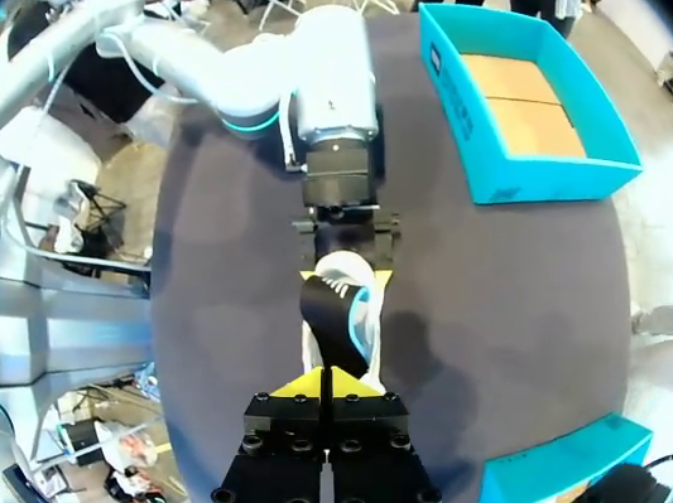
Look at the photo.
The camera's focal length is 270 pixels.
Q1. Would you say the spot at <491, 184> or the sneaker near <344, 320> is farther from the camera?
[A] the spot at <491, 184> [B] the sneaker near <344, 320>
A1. A

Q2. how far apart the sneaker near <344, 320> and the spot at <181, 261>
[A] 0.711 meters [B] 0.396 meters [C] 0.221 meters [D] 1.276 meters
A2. B

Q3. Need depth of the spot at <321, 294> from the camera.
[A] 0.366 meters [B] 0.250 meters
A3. B

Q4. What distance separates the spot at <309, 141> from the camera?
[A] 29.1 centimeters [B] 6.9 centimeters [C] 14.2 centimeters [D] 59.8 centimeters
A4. A

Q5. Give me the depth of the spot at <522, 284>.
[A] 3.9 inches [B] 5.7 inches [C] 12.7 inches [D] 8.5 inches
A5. C

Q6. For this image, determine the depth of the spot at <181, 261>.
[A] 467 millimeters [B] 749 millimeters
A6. A

